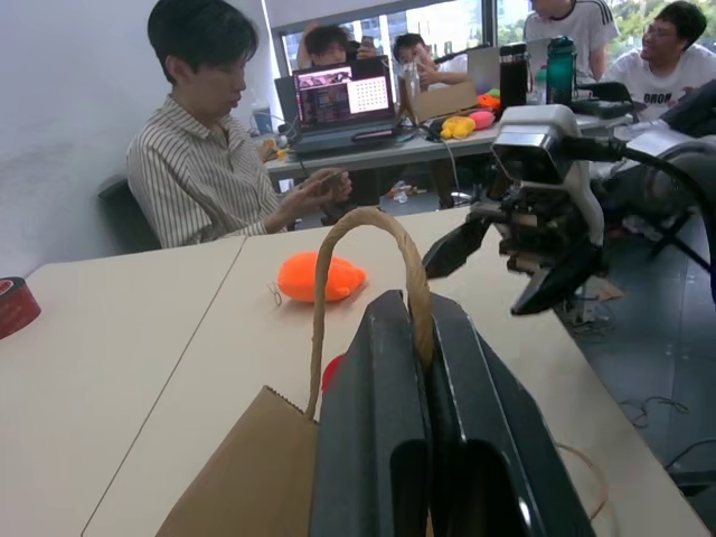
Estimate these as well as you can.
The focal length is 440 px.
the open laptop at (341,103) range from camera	1326 mm
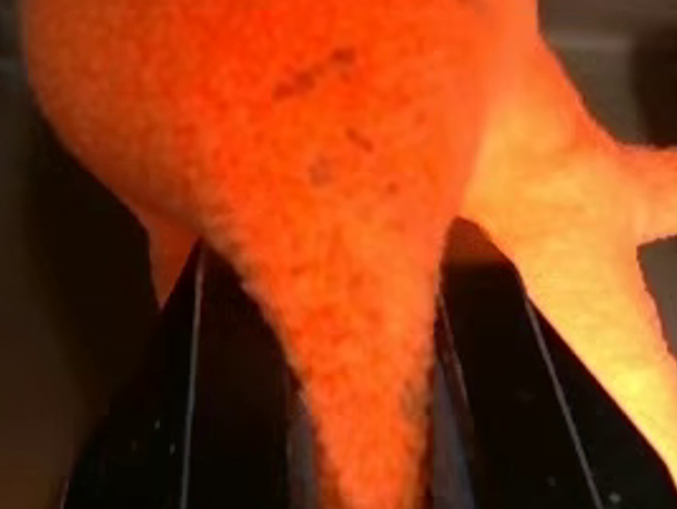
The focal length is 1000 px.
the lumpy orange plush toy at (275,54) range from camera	75 mm
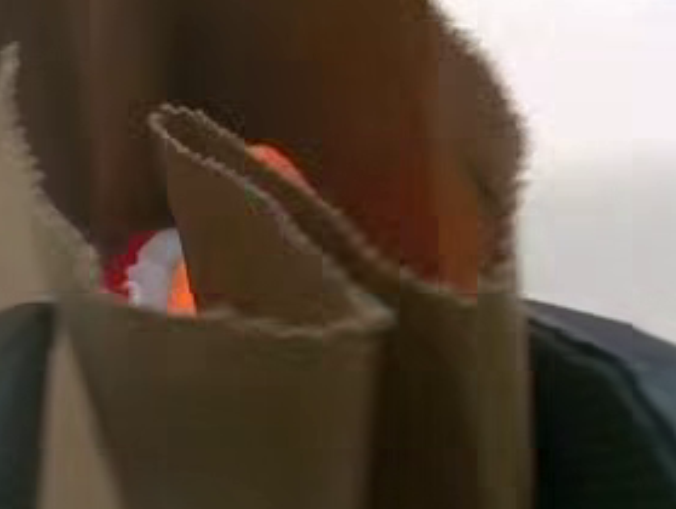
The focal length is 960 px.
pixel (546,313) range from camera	83 mm
